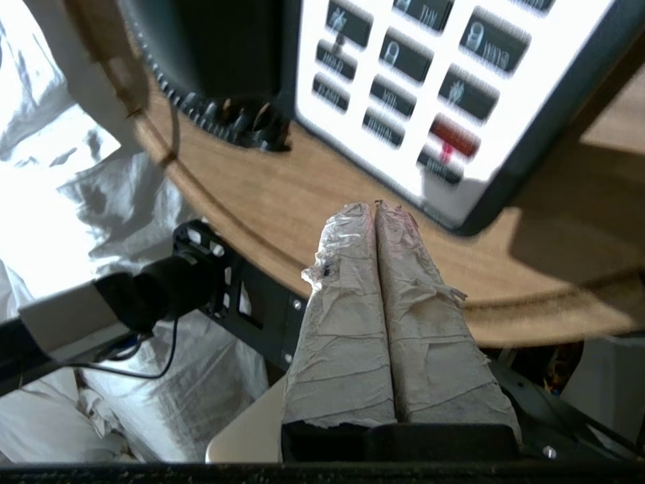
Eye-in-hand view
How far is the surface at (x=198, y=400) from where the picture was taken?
Around 40.9 inches.

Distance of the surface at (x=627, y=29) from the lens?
Around 3.1 inches.

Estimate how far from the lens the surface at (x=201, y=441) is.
Around 43.4 inches.

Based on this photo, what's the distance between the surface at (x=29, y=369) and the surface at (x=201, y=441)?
Around 30.9 inches.

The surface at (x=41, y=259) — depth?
Around 32.9 inches.

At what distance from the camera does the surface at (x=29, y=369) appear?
Around 16.5 inches.

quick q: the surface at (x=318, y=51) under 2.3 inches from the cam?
No.

